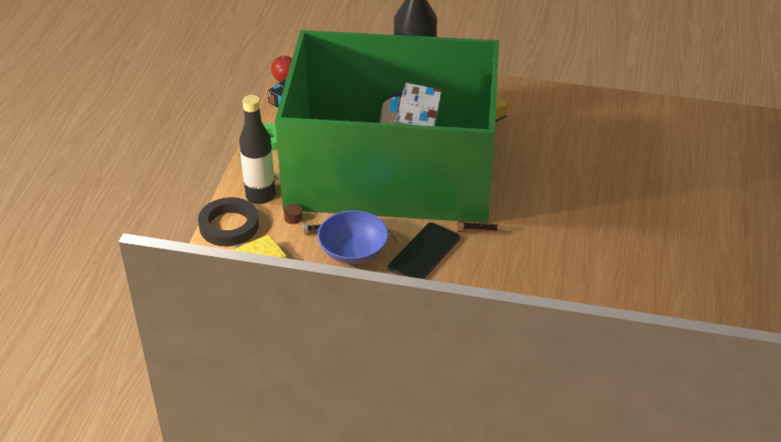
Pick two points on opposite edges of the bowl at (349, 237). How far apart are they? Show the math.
True size ≈ 12.9 cm
Edges: (318, 237), (387, 237)
Apparent size = 387 - 318 = 69 px
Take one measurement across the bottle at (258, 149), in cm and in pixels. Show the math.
True size ≈ 5.7 cm
Edges: (241, 151), (271, 148)
Apparent size = sqrt((271 - 241)^2 + (151 - 148)^2) = 30 px
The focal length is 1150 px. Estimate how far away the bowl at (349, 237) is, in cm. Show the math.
Distance from the camera = focal length * true size / apparent size = 1150 * 12.9 / 69 = 215.0 cm
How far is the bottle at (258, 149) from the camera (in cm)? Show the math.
Distance from the camera = focal length * true size / apparent size = 1150 * 5.7 / 30 = 218.5 cm
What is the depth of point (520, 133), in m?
2.41
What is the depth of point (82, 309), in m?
2.91
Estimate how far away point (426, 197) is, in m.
2.18
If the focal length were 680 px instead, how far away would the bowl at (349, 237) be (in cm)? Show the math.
Distance from the camera = focal length * true size / apparent size = 680 * 12.9 / 69 = 127.1 cm
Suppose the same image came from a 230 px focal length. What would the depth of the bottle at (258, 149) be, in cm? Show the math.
Distance from the camera = focal length * true size / apparent size = 230 * 5.7 / 30 = 43.7 cm
